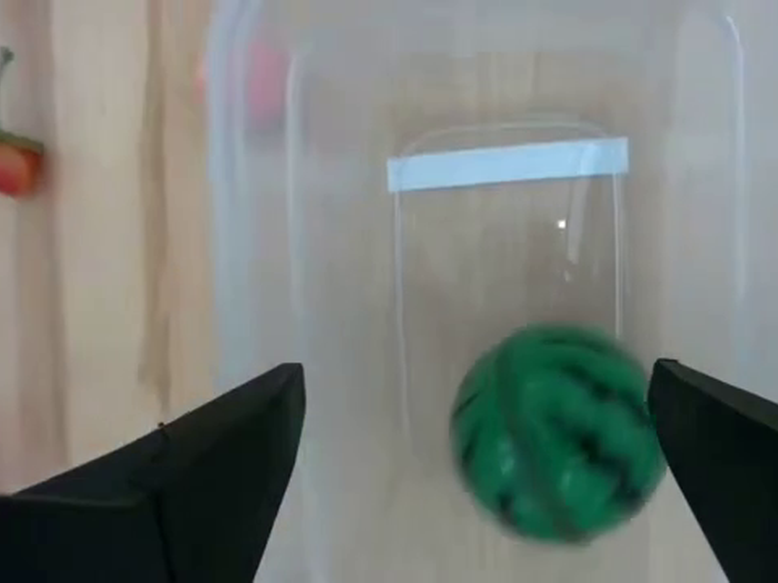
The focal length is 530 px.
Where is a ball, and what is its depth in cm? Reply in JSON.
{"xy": [556, 429], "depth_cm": 13.7}
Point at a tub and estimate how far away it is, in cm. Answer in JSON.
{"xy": [310, 193], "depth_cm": 19.5}
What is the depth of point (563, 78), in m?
0.178
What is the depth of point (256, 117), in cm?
19.5
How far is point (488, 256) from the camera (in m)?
0.187
